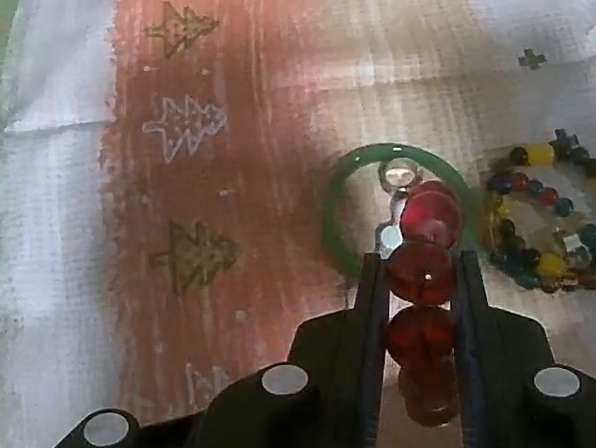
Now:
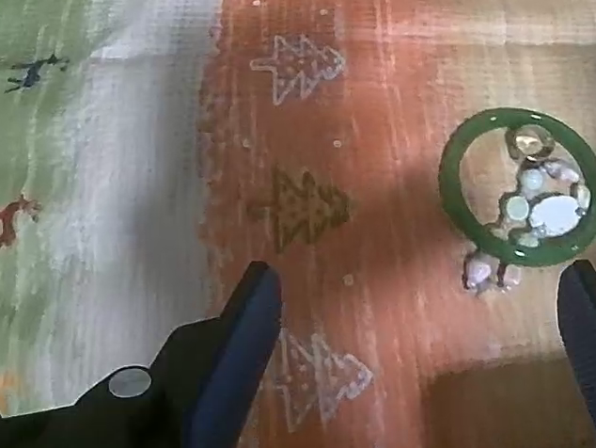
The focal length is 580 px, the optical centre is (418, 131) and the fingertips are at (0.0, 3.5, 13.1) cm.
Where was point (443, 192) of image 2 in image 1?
[322, 229]
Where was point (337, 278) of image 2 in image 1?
[230, 315]
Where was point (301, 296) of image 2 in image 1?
[200, 334]
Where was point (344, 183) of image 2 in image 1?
[231, 229]
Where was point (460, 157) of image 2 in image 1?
[335, 195]
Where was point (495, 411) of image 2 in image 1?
[385, 427]
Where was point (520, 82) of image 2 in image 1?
[390, 119]
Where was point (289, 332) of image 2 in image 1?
[192, 366]
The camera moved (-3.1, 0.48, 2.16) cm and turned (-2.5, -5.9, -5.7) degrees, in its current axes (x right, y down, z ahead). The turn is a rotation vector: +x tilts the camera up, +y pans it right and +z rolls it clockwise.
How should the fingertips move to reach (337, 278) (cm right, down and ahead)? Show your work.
Match in image 1: (230, 315)
Lens distortion: too large to triangulate
Depth ≈ 21.8 cm
Right of the camera ≈ -3.1 cm
Down from the camera ≈ 5.7 cm
From the fingertips = (right, down, depth) - fingertips = (-3.1, 5.7, 21.8) - (0.0, 3.5, 13.1) = (-3.1, 2.2, 8.7) cm
Would the fingertips close on that exact spot? no
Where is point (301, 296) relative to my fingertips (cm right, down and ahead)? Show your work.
Match in image 1: (200, 334)
Lens distortion: too large to triangulate
Depth ≈ 21.3 cm
Right of the camera ≈ -4.5 cm
Down from the camera ≈ 6.3 cm
From the fingertips = (right, down, depth) - fingertips = (-4.5, 6.3, 21.3) - (0.0, 3.5, 13.1) = (-4.5, 2.8, 8.2) cm
Would the fingertips close on that exact spot? no
